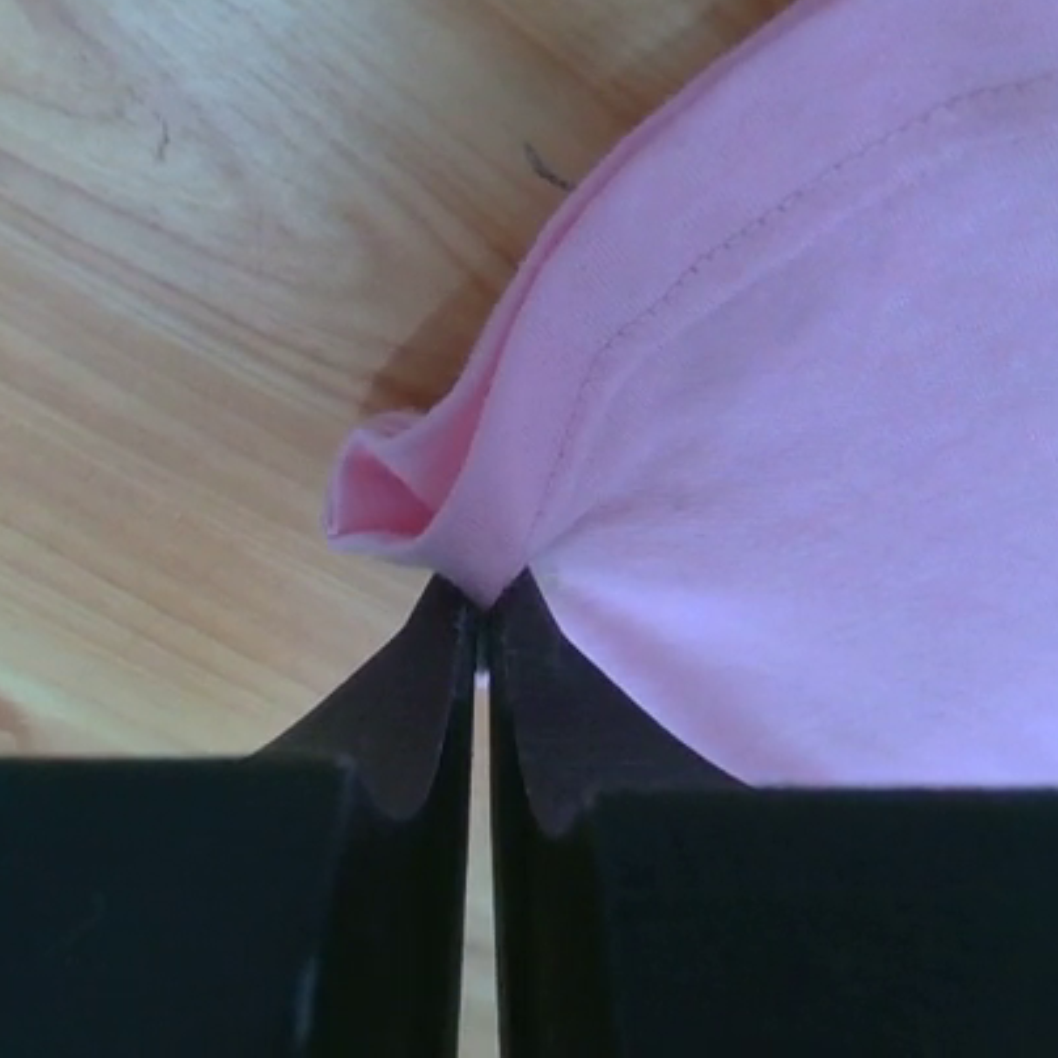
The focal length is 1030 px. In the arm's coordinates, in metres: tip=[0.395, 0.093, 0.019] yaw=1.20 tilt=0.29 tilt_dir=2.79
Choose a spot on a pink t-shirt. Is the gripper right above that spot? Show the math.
Pink t-shirt: pixel (878, 415)
Where the gripper would land: (484, 555)
Offset right in the picture: about 0.051 m
Offset up in the picture: about 0.028 m
Picture right, in the arm's axes = (cos(yaw), sin(yaw)) = (cos(1.20), sin(1.20)) = (0.362, 0.932)
Picture up, in the arm's axes = (-sin(yaw), cos(yaw)) = (-0.932, 0.362)
Move = offset right * picture right + offset up * picture up = 0.051 * (0.362, 0.932) + 0.028 * (-0.932, 0.362) = (-0.008, 0.058) m
Goal = tip + move = (0.395, 0.093) + (-0.008, 0.058) = (0.387, 0.151) m
Length of the move = sqrt((-0.008)^2 + 0.058^2) = 0.059 m
Lined up (within 0.02 m)? 0.059 >= 0.02, so no
